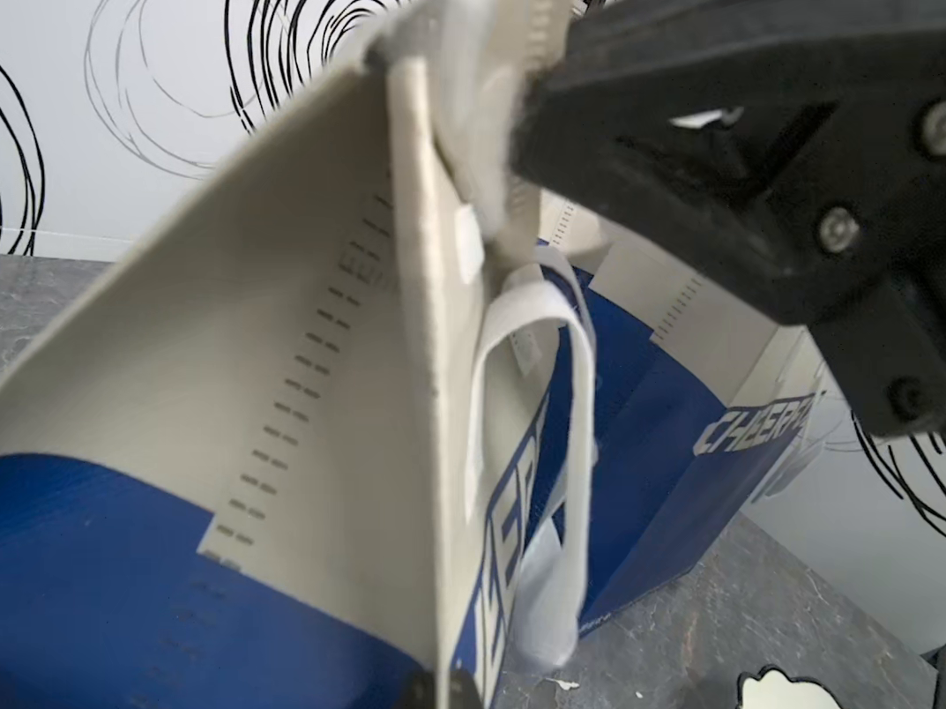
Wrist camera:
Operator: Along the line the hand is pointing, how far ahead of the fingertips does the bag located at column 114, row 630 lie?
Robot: 0.6 cm
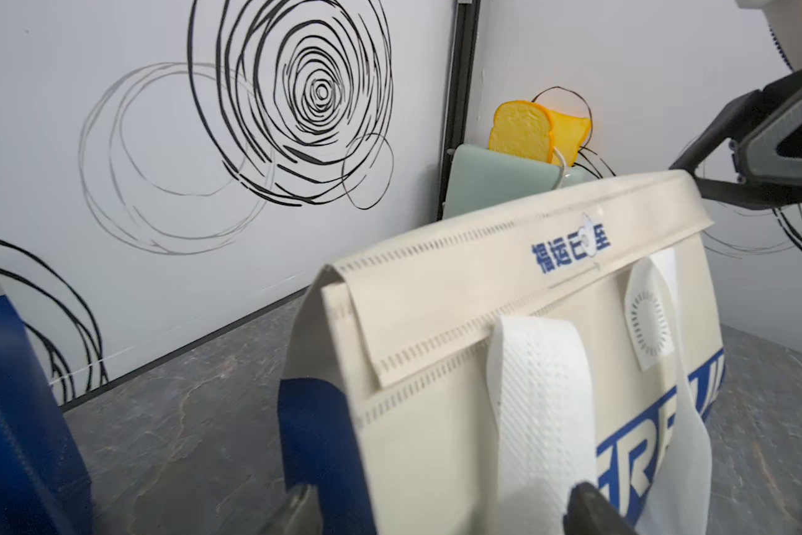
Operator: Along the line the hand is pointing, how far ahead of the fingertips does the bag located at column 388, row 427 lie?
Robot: 0.7 cm
